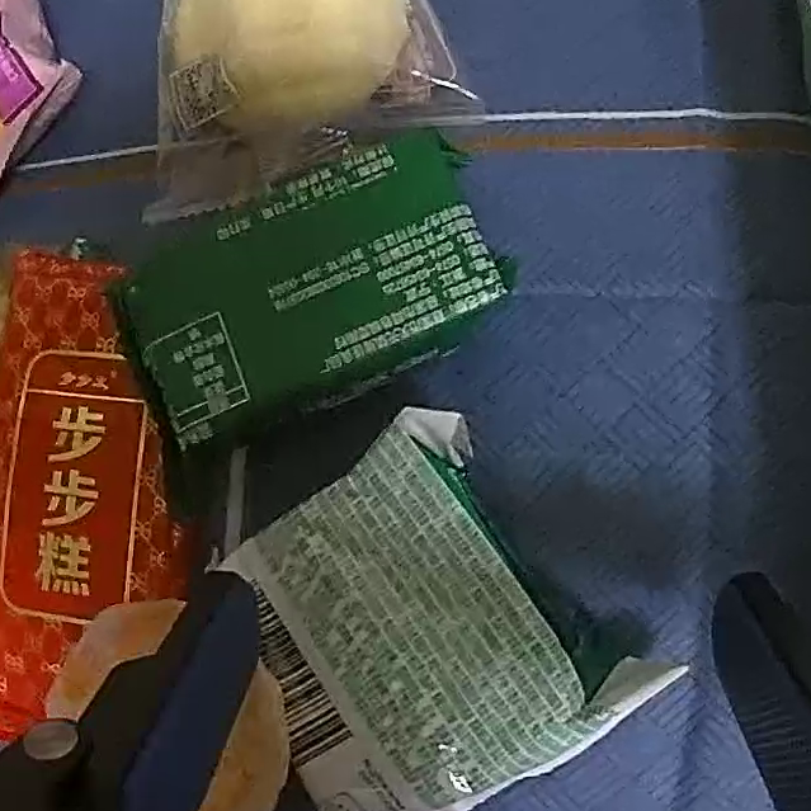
Prompt: Okay, and how long is the green pack?
Response: About 7.0 cm

